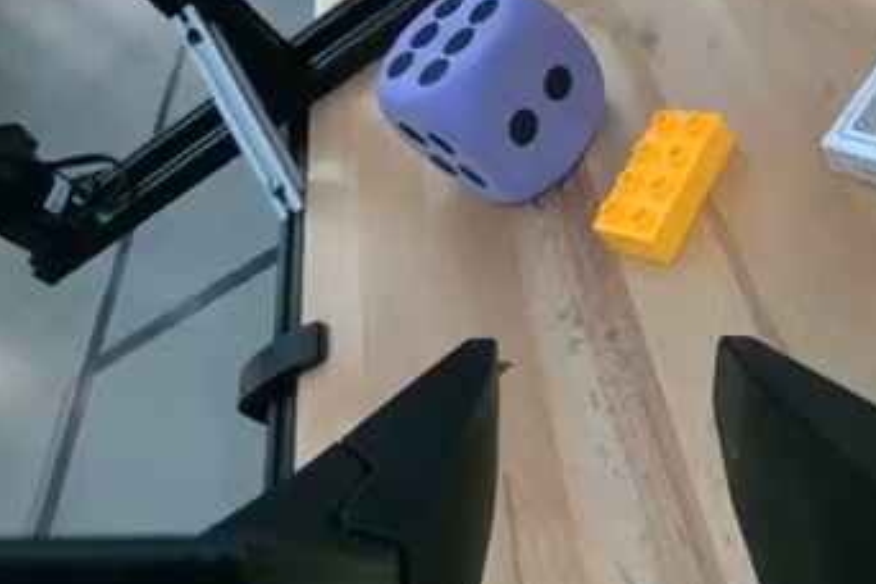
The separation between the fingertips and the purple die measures 27cm.
